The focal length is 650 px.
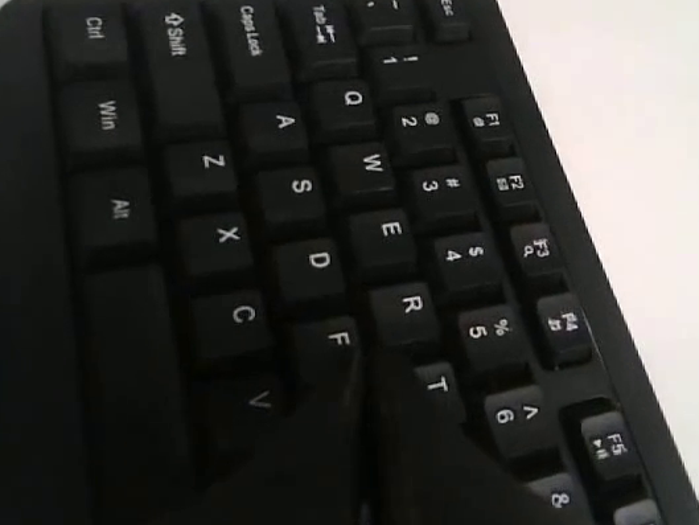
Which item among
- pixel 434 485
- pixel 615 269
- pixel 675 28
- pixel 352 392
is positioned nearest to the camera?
pixel 434 485

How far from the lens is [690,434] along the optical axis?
175 millimetres

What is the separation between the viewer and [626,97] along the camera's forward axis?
215 mm

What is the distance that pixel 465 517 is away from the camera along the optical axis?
0.064 m

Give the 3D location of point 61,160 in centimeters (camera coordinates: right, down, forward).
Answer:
(-6.5, -2.3, 14.9)

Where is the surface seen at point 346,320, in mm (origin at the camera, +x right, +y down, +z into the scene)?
(-1, 13, 144)

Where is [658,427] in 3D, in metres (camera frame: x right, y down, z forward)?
(0.072, 0.039, 0.153)

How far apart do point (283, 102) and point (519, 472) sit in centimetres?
10.2

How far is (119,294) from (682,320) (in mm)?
152

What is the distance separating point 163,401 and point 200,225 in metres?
0.039

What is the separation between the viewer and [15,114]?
15.1 centimetres

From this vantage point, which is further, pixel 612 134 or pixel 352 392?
pixel 612 134

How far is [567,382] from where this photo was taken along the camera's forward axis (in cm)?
15.3

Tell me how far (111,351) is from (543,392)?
0.095 metres

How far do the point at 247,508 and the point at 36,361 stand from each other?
0.085m

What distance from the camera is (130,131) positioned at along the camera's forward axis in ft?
0.496

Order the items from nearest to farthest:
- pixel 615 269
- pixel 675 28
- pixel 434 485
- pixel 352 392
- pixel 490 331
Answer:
pixel 434 485, pixel 352 392, pixel 490 331, pixel 615 269, pixel 675 28

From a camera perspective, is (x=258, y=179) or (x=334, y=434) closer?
(x=334, y=434)

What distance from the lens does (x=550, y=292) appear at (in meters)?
0.160

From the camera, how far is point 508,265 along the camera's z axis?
0.529ft

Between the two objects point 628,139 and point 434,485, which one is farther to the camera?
point 628,139

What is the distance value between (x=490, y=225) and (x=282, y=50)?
0.230ft

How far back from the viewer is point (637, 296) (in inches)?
7.35
